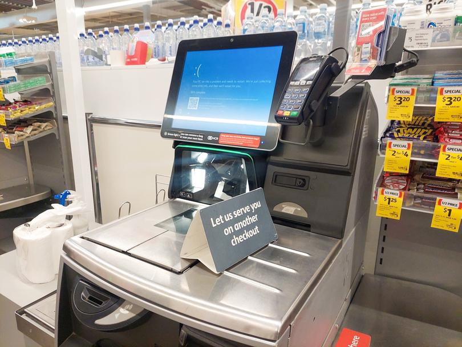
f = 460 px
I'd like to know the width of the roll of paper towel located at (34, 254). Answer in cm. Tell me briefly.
The roll of paper towel located at (34, 254) measures 11.9 centimeters across.

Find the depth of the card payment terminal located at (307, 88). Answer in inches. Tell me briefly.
The range from the camera to the card payment terminal located at (307, 88) is 39.4 inches.

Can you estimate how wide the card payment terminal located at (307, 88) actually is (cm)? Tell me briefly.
The width across the card payment terminal located at (307, 88) works out to 8.4 centimeters.

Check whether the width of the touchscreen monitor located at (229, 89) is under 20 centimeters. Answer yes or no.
No.

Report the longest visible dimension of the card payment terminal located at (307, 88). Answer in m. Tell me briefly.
The estimated length of the card payment terminal located at (307, 88) is 0.182 meters.

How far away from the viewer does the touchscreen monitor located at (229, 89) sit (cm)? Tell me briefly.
The depth of the touchscreen monitor located at (229, 89) is 123.8 centimeters.

